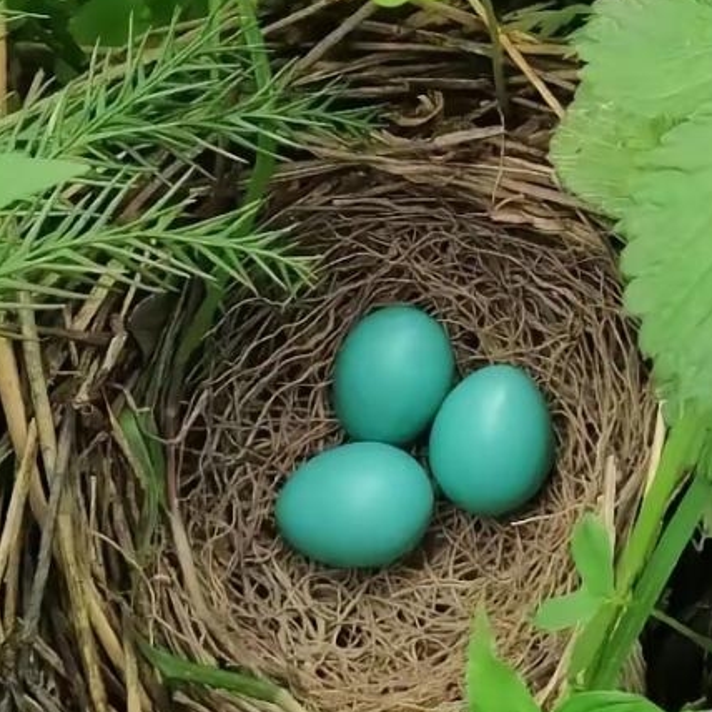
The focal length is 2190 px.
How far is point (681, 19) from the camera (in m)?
0.257
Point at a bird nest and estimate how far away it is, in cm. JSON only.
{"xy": [252, 401], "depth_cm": 36.0}
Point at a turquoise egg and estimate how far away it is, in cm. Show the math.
Location: (356, 504)
Edges: (278, 518), (430, 494)
Apparent size = √((430 − 278)² + (518 − 494)²) = 154 px
Physical size ≈ 2.4 cm
Distance from the camera = focal length × physical size ÷ apparent size = 2190 × 2.4 ÷ 154 = 34.1 cm
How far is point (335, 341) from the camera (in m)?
0.365
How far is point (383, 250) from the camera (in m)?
0.357
